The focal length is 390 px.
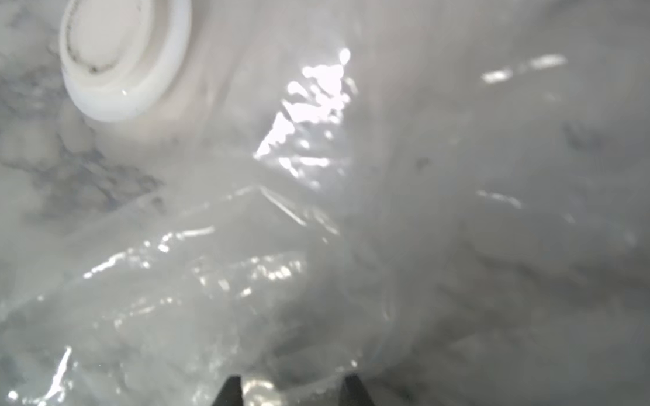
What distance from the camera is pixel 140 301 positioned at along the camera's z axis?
12.4 cm

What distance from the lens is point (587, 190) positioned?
87 millimetres

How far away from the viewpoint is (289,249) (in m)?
0.11

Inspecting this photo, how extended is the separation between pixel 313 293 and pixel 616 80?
0.08m

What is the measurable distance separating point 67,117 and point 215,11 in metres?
0.07

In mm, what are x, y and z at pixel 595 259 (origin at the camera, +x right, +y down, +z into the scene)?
(55, 11, 86)

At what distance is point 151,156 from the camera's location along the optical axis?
125 millimetres

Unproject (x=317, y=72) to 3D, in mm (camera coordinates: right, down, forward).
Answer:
(-3, -33, 104)

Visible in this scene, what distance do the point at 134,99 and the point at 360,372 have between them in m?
0.10

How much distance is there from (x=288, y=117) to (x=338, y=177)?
0.02m

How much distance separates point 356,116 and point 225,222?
0.154ft

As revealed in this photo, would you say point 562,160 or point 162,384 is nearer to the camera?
point 562,160

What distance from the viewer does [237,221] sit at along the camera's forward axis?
0.11 metres

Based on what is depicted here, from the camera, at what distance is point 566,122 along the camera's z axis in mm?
88

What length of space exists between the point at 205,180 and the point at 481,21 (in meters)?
0.08

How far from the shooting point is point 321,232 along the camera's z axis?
0.10 metres

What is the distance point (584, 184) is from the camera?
0.09 meters

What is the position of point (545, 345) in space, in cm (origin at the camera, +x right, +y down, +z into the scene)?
(4.6, 2.8, 8.9)

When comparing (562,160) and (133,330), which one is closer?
(562,160)

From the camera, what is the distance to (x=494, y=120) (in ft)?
0.30
